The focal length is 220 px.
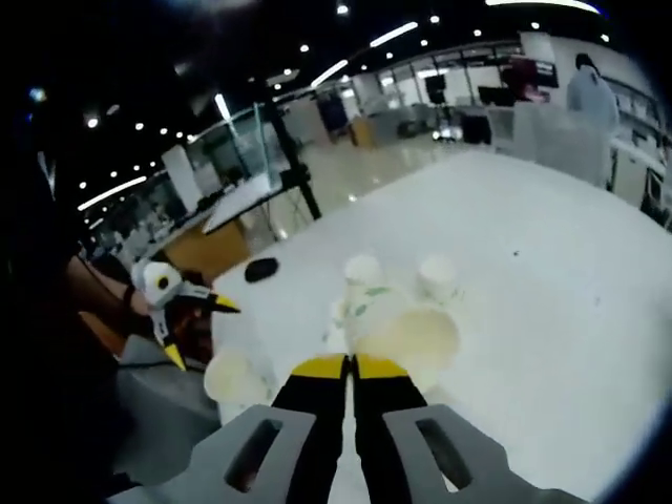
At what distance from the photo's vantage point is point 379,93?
14.354 feet

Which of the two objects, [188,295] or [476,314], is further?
[188,295]

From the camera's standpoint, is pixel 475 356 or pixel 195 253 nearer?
pixel 475 356

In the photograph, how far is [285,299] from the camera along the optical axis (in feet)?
1.426

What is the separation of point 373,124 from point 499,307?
5.237m

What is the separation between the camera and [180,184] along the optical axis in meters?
4.396

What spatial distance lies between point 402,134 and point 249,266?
530.0cm

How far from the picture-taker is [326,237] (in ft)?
1.904

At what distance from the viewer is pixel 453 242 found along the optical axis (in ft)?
1.379

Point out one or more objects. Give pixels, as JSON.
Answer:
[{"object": "paper cup", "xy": [405, 328]}, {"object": "white worktop", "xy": [546, 273]}]

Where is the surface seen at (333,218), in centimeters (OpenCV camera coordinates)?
(-4.0, -11.0, 66.0)

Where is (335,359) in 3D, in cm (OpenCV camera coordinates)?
(-0.6, 5.2, 10.3)

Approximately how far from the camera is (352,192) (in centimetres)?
301.3

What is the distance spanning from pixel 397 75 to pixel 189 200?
239.49 inches

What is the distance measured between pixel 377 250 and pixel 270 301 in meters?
0.252

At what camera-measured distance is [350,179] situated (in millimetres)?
3462

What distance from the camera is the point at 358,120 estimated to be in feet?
14.533

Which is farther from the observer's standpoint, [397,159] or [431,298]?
[397,159]
